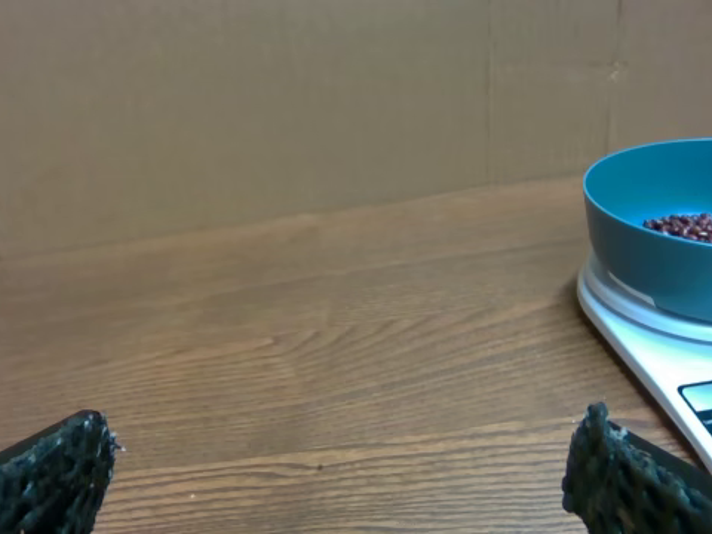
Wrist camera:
Checking: how far is the bowl at (x=702, y=227) from my camera right now? Measure in m.

0.347

What's the z-distance of pixel (x=565, y=393) from the camera? Measure in m.

0.308

Is pixel (x=693, y=414) nearer the camera than pixel (x=522, y=214), or is it the reverse?

pixel (x=693, y=414)

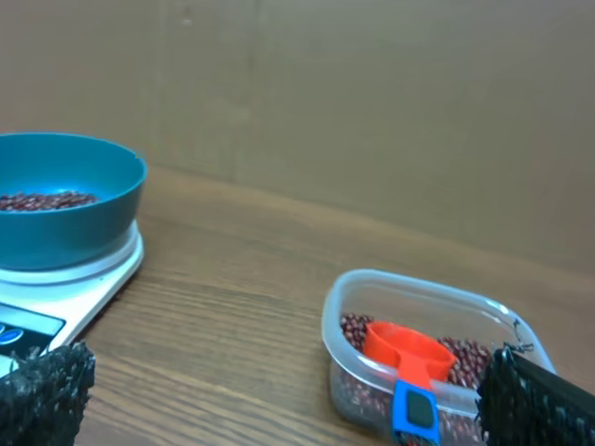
Checking: how far is the tub at (x=443, y=309) from my camera right now? Measure in m.

0.340

What's the z-distance of pixel (x=4, y=236) from the camera? Measure in m.

0.273

Is pixel (x=537, y=206) nearer the camera than pixel (x=272, y=262), or is it the reverse?

pixel (x=272, y=262)

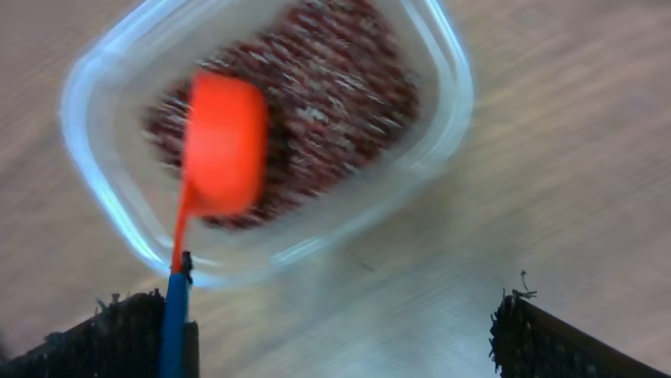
Checking: how far is pixel (x=622, y=336) from my camera right now? Measure in m.

0.212

What's the z-distance of the red scoop at (x=223, y=142) from the camera? Measure in m.

0.143

Is pixel (x=499, y=345) nearer the camera than pixel (x=346, y=337), or is it the reverse?

pixel (x=499, y=345)

